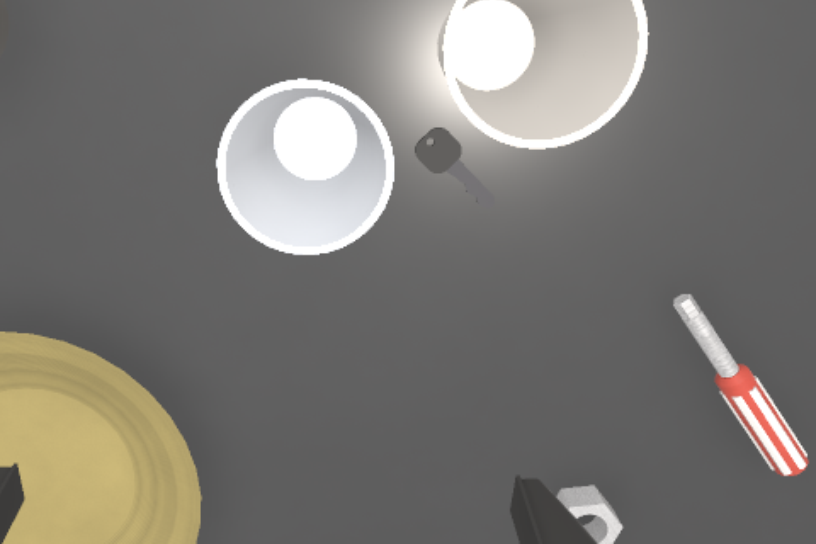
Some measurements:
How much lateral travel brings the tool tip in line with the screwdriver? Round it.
23 centimetres right.

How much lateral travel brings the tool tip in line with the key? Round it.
7 centimetres right.

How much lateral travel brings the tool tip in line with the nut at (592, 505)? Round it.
16 centimetres right.

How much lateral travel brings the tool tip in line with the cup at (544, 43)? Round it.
11 centimetres right.

